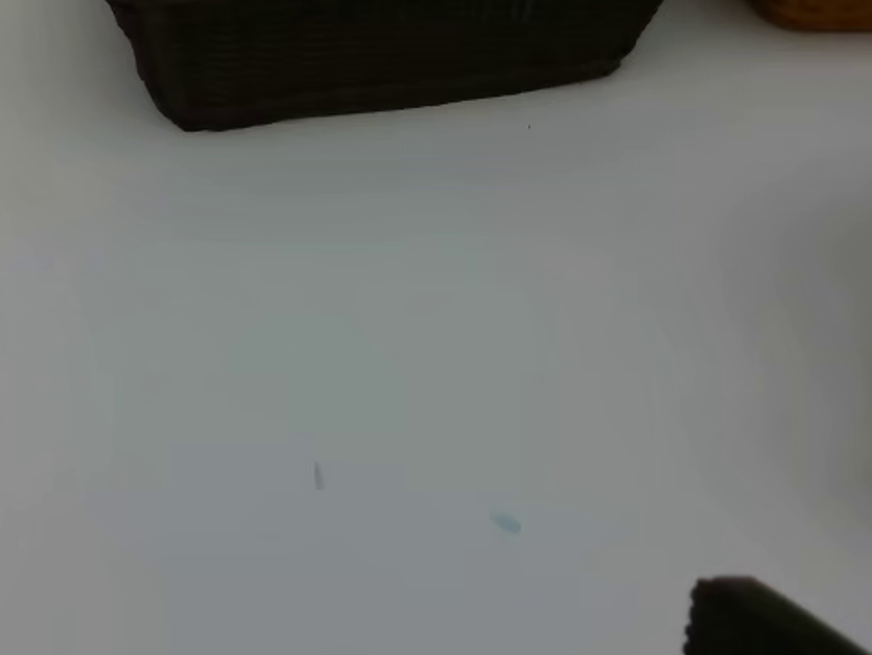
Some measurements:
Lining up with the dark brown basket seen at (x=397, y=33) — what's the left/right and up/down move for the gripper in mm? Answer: right by 43 / up by 13
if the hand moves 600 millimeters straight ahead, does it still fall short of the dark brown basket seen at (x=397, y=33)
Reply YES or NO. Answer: NO.
